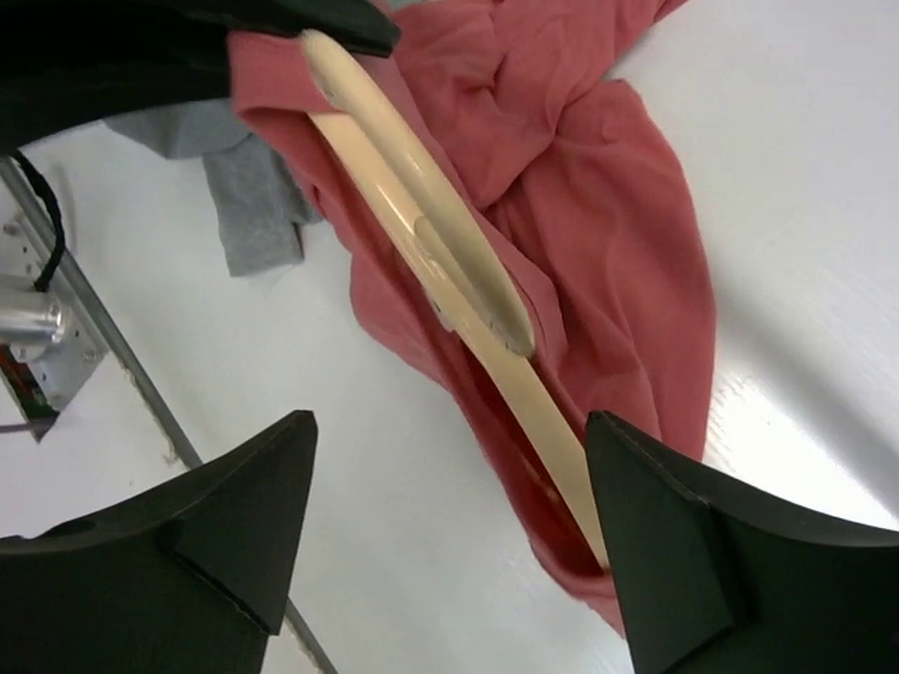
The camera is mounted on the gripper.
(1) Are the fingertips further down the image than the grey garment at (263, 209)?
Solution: Yes.
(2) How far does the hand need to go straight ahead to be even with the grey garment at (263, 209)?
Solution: Approximately 11.2 in.
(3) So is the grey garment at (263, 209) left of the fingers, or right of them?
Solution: Left.
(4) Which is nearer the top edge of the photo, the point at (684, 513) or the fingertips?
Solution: The fingertips.
